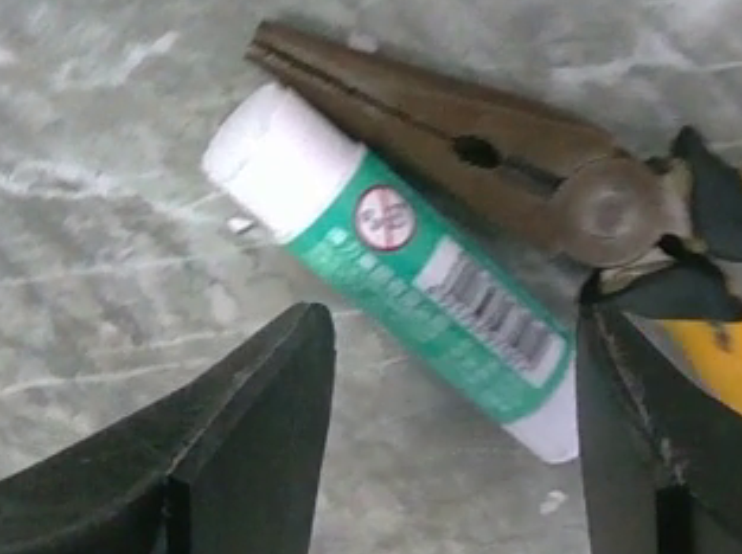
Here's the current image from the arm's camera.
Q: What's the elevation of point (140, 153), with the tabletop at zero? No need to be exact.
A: 0 centimetres
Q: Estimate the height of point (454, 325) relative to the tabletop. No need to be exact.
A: 2 centimetres
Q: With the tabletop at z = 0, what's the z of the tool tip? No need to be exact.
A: 3 centimetres
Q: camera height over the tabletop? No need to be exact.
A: 16 centimetres
